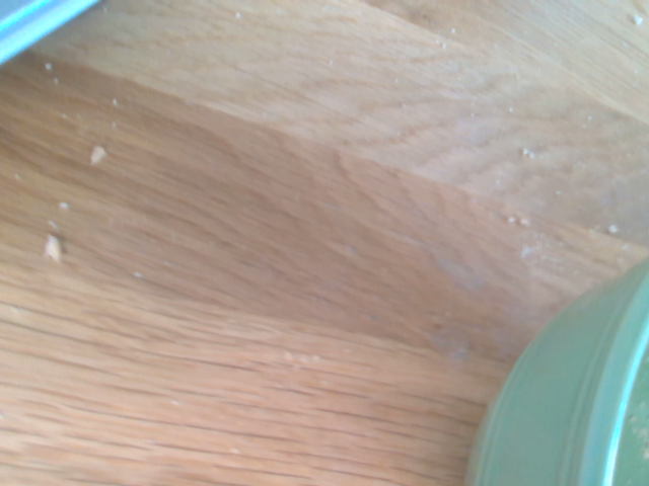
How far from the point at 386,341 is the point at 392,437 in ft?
0.077

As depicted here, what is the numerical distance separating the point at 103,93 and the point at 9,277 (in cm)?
4.7

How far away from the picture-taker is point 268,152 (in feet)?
0.515

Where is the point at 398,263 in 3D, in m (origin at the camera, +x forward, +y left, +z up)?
(0.165, -0.019, -0.007)

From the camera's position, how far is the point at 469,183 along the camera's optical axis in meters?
0.182

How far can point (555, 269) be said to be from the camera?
0.617ft

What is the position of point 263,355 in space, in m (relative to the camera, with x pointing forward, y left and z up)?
(0.144, 0.015, -0.028)

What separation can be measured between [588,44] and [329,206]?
0.124 meters

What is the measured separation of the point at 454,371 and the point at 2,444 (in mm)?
107

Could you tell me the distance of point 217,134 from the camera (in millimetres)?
152

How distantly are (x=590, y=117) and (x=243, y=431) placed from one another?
155 millimetres

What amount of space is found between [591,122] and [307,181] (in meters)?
0.110

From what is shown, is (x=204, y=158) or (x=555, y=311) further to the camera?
(x=555, y=311)

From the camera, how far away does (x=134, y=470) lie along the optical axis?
0.420 feet

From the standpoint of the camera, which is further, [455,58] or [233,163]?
[455,58]

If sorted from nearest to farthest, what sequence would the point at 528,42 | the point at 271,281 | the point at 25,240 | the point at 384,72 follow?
the point at 25,240 → the point at 271,281 → the point at 384,72 → the point at 528,42

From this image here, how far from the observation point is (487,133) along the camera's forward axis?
0.189m

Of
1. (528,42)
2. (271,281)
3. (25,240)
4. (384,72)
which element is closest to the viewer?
(25,240)

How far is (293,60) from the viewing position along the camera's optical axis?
0.546 feet

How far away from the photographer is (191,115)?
15.1cm

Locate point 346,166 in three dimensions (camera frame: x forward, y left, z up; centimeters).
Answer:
(16.6, -0.5, 1.9)

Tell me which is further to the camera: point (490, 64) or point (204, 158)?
point (490, 64)

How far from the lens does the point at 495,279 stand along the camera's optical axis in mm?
178
